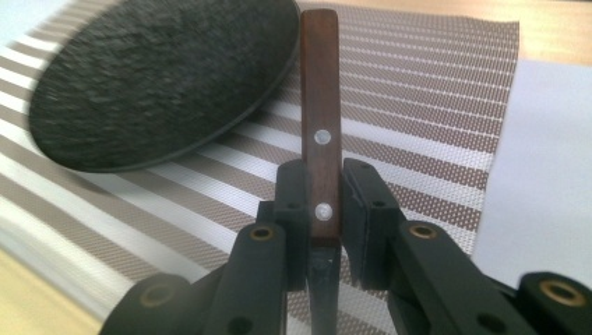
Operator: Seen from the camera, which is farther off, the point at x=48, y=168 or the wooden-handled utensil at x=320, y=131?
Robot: point at x=48, y=168
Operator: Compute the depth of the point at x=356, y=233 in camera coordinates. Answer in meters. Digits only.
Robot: 0.077
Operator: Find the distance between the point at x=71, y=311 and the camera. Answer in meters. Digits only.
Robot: 0.143
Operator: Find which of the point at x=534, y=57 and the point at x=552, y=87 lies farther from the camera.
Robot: point at x=534, y=57
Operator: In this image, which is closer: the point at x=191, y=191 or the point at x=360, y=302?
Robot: point at x=360, y=302
